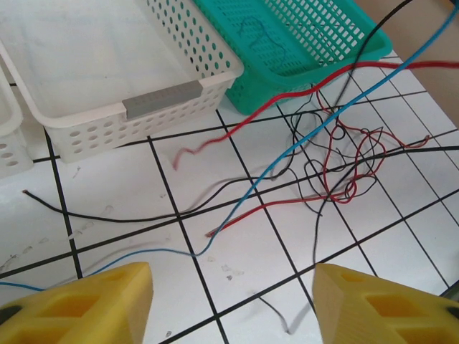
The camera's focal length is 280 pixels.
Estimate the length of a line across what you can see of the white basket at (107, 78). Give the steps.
Actual size ≈ 19.4 cm
Edges: (16, 80), (233, 80)
Apparent size = 233 − 16 = 217 px
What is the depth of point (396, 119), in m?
0.507
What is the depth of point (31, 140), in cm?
28.3
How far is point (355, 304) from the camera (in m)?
0.067
